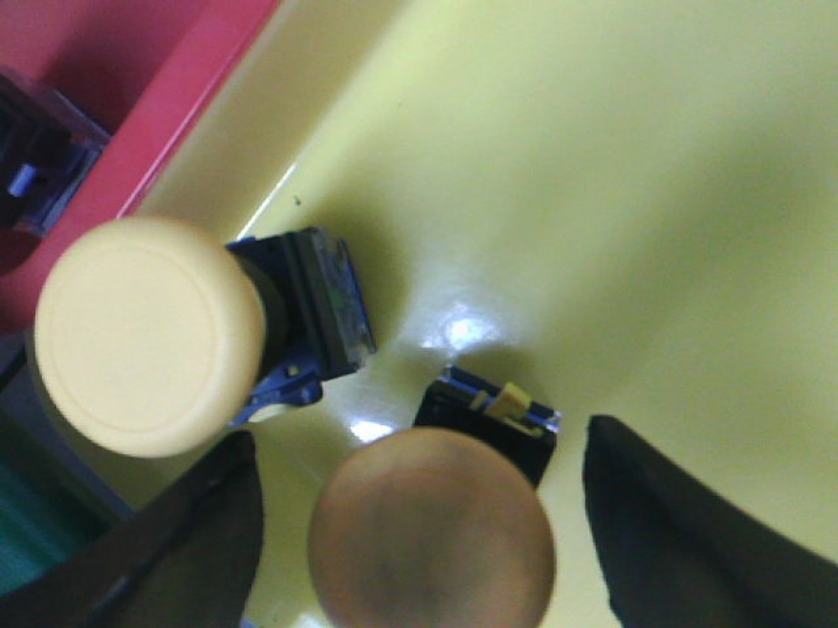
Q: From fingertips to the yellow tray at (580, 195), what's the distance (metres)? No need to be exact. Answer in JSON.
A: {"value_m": 0.09}
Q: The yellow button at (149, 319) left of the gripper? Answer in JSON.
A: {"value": true}
